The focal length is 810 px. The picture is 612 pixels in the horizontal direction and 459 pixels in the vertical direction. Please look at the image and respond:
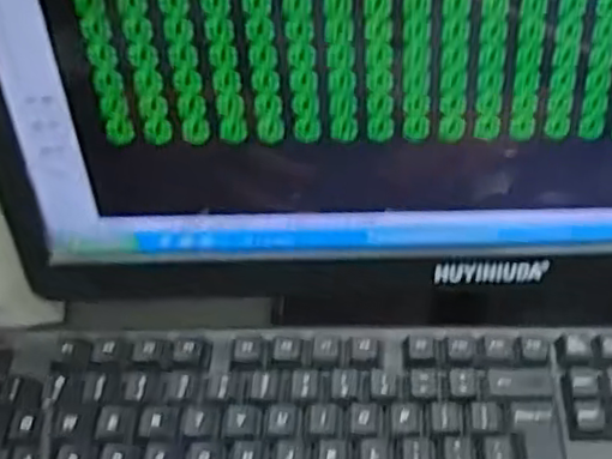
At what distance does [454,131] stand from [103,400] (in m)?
0.206

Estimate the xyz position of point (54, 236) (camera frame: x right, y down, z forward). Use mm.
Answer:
(-112, 6, 403)

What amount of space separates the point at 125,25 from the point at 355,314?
218 millimetres

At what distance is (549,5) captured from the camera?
33.2cm

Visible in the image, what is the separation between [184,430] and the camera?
38.2 cm

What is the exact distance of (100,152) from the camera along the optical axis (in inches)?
20.95

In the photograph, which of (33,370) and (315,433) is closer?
(315,433)

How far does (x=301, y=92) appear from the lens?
14.14 inches

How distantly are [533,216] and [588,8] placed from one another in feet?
0.326

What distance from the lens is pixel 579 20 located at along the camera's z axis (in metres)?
0.334

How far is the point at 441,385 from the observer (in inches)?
15.20

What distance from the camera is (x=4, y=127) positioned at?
37.6 centimetres

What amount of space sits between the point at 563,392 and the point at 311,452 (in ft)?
0.412

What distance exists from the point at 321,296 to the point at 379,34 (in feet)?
0.626

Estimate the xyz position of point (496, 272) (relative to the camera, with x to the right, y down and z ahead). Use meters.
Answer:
(0.094, 0.021, 0.395)

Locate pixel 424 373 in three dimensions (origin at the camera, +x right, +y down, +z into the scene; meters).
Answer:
(0.058, 0.071, 0.392)

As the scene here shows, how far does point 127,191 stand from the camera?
54.5cm

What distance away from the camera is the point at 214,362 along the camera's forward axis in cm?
40.8
